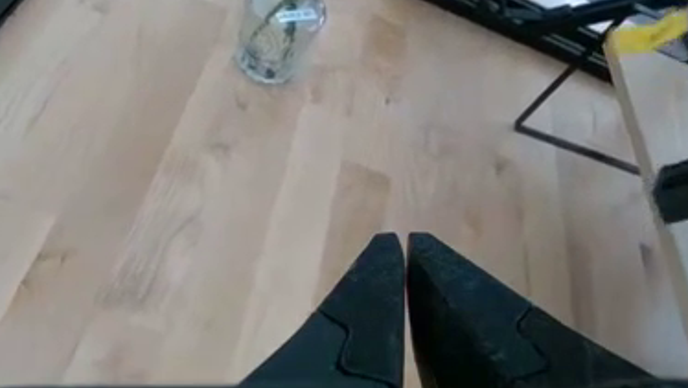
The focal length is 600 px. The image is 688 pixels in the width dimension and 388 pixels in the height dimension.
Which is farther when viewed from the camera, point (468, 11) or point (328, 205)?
point (468, 11)

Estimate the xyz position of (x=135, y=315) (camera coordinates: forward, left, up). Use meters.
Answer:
(0.393, 0.135, -0.078)

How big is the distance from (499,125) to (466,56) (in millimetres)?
101

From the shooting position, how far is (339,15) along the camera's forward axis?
0.636 meters

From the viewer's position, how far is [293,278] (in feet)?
1.474

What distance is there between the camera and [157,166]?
0.457 meters

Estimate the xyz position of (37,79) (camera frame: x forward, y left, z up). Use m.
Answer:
(0.454, 0.237, 0.088)

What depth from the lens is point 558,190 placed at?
2.016 feet

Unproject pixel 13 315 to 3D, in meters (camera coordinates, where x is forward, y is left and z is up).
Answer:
(0.365, 0.200, -0.073)

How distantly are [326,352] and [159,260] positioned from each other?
37.6 cm

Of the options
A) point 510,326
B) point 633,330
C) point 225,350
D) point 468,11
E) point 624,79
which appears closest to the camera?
point 510,326

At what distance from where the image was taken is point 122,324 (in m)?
0.387

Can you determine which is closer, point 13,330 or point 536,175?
point 13,330

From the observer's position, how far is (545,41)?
2.410 feet

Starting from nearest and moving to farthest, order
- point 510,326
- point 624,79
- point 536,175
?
point 510,326, point 624,79, point 536,175

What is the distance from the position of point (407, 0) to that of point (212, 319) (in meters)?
0.458

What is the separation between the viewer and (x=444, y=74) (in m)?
0.650

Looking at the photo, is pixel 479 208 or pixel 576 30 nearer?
pixel 479 208

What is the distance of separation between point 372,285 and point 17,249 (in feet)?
1.220

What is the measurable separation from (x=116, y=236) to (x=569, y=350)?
0.395 meters

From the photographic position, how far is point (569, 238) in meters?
0.583

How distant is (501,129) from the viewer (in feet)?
2.081

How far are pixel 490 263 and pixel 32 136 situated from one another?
382 millimetres
